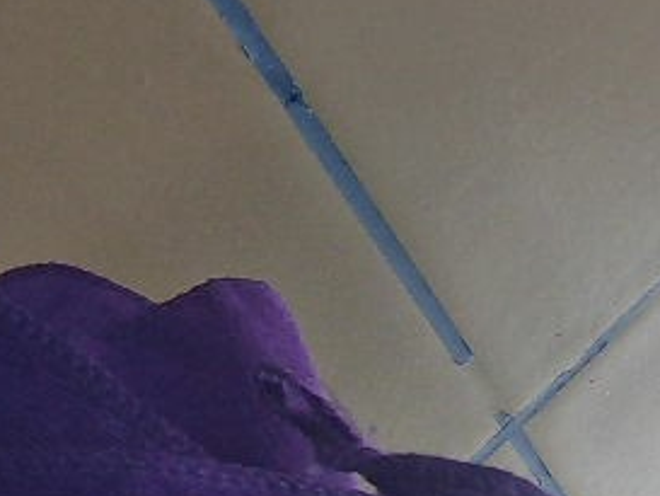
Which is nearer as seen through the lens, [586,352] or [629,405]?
[586,352]

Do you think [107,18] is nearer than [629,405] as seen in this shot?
Yes

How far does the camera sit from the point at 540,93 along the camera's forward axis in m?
0.526

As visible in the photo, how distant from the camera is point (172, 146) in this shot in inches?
17.34

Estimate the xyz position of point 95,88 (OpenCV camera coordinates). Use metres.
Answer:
(-0.082, -0.056, 0.414)

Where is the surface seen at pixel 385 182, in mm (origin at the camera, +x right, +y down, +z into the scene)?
(25, -29, 503)

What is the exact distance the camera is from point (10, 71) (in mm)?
396

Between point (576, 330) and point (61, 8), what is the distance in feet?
1.141

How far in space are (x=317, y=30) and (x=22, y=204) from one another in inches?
5.07

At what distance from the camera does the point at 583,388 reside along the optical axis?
0.656 m

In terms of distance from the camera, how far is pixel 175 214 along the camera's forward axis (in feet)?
1.489

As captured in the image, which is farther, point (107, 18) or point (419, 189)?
point (419, 189)

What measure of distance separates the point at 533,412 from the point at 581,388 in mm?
37

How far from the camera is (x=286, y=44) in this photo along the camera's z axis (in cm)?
44.5

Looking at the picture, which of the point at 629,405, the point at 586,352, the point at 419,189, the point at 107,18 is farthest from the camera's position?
the point at 629,405

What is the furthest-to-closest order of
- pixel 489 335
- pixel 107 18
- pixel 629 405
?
1. pixel 629 405
2. pixel 489 335
3. pixel 107 18

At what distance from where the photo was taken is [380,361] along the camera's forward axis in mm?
554

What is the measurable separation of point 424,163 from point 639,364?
248 mm

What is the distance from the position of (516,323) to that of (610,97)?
12.9 centimetres

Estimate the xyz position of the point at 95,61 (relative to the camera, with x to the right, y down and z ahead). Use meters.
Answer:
(-0.080, -0.064, 0.409)

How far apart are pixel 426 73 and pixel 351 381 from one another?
0.156m

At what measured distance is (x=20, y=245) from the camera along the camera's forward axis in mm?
428

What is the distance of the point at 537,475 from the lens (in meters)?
0.670
